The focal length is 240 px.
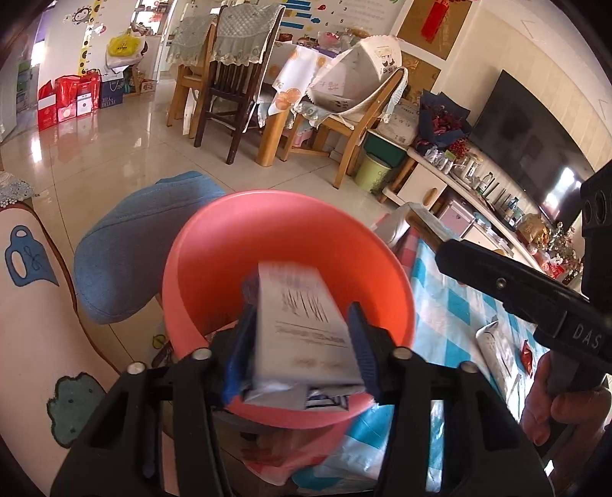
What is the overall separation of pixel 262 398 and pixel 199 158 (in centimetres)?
144.0

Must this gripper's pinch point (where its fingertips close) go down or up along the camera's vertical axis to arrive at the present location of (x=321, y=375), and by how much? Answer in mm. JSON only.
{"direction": "down", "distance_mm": 19}

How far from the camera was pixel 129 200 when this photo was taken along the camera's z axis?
0.202 m

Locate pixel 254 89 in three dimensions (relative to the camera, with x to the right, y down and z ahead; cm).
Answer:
(-23.7, -79.9, 95.3)

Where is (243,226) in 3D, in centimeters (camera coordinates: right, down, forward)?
(-6.2, -2.4, 24.0)

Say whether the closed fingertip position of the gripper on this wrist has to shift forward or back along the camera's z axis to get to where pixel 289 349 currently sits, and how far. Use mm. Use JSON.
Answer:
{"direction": "back", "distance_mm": 32}

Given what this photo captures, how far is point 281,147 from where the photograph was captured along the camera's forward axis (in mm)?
1543

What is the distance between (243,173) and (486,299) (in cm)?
126.6

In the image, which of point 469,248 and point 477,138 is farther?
point 477,138

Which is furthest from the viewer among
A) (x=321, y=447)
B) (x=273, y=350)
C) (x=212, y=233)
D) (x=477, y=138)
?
(x=477, y=138)

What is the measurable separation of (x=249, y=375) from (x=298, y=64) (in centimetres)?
131.7

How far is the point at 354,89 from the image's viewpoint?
1133 mm

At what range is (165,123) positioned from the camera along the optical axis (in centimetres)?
150.7

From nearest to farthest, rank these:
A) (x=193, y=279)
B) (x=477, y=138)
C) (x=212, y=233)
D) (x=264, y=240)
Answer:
(x=193, y=279), (x=212, y=233), (x=264, y=240), (x=477, y=138)

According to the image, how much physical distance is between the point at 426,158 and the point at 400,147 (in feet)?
0.657

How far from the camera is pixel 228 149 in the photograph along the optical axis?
55.81 inches

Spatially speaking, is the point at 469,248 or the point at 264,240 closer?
the point at 469,248

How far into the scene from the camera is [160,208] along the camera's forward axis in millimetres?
234

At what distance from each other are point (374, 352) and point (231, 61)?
127.3cm

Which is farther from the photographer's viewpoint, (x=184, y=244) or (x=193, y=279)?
(x=193, y=279)

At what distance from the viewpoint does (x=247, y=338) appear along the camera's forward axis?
95 mm

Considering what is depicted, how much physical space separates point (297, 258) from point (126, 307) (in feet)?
0.725

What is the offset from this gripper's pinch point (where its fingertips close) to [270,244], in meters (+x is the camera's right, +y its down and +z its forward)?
(-0.037, -0.040, 0.141)

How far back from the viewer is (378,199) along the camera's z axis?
5.293 ft

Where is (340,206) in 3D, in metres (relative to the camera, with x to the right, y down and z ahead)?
(0.227, -0.257, 1.360)

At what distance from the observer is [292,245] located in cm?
27.9

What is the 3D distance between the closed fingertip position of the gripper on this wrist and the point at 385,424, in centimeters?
13.4
